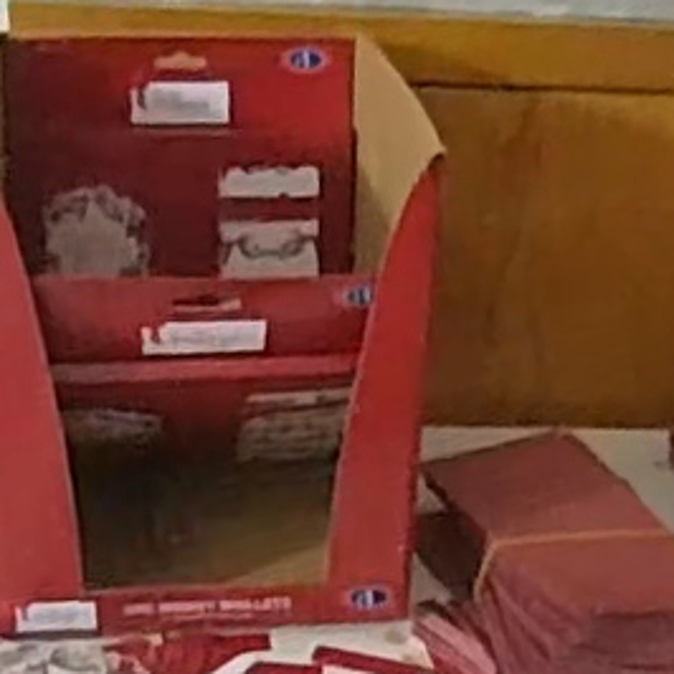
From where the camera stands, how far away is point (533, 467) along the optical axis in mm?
780

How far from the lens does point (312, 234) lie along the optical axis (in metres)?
0.853

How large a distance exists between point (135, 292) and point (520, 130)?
1.095ft

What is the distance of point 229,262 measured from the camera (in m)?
0.835

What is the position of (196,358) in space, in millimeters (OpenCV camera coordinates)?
(-64, 10, 653)

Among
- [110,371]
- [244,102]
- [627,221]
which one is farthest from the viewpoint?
[627,221]

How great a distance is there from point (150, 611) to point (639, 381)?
1.363ft

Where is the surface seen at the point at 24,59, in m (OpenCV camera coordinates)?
(-0.174, -0.155, 0.794)

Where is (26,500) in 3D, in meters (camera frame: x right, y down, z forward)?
(-0.141, 0.074, 0.651)

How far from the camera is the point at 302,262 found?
84.9cm

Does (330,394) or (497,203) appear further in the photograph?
(497,203)

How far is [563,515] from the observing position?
2.394ft

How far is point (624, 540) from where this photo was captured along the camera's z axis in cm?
70.3

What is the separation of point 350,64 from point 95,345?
26.7 centimetres

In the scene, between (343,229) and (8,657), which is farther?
(343,229)

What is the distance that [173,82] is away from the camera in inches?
32.03

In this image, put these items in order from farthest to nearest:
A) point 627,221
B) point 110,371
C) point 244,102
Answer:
point 627,221 → point 244,102 → point 110,371

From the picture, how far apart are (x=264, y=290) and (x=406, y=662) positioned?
0.193 metres

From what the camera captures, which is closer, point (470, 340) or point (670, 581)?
point (670, 581)

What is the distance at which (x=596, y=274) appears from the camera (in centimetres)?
92.8

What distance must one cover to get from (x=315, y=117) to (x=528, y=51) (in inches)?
5.48

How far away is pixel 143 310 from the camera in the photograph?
25.06 inches
